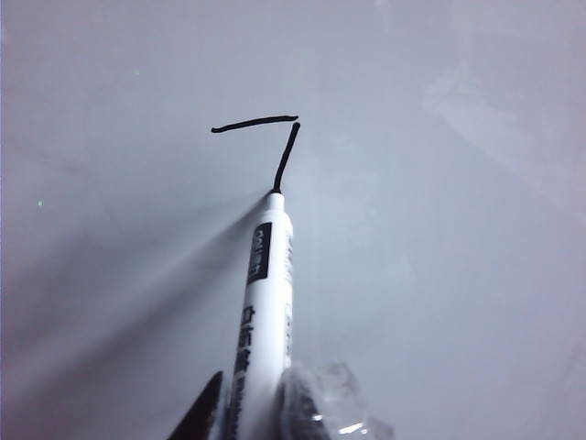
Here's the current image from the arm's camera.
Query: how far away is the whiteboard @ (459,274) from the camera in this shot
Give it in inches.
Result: Maybe 7.7 inches.
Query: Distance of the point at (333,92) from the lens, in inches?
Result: It's roughly 6.3 inches from the lens.
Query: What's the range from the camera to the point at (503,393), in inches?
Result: That's 8.5 inches.
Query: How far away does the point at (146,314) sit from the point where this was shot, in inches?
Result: Roughly 7.7 inches from the viewpoint.
